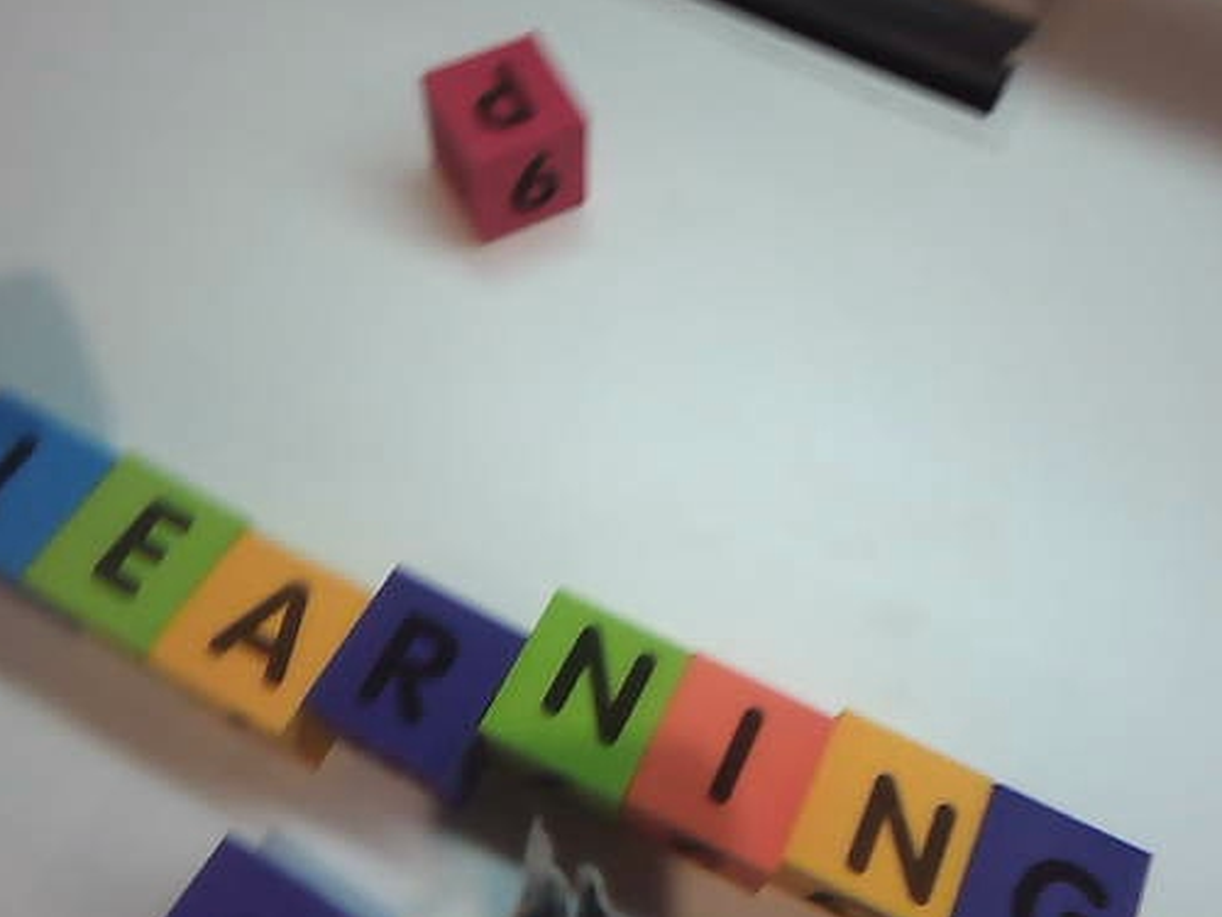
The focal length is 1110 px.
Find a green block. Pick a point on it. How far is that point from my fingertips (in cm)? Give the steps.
Where the fingertips would meet: pixel (567, 911), depth ~ 9.6 cm
Green block: pixel (145, 541), depth ~ 36.4 cm
Forward = object depth - fingertip depth = 36.4 - 9.6 = 26.8 cm
Right of the fingertips ~ -16.3 cm
Down from the fingertips ~ -1.6 cm
Distance = sqrt(forward**2 + right**2 + down**2) = sqrt(26.8**2 + (-16.3)**2 + (-1.6)**2) = 31.4 cm
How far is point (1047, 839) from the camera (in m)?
0.343
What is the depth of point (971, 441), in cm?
46.2
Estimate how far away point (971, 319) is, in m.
0.488
